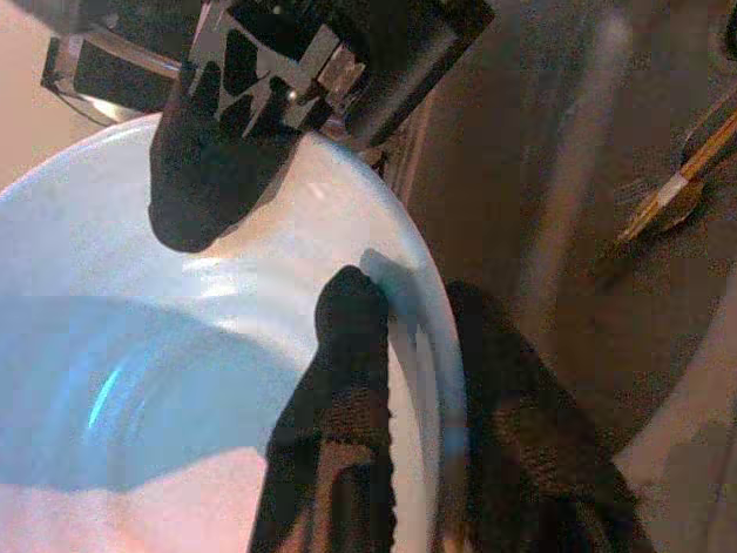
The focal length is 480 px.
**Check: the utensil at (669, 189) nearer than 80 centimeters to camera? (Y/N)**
Y.

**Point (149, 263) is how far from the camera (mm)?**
148 millimeters.

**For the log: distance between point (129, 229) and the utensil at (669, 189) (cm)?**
35.9 centimeters.

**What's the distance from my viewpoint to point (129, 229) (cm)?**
14.4 centimeters.

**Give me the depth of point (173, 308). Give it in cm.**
15.0 centimeters.

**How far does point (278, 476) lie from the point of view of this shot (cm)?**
6.0 centimeters.

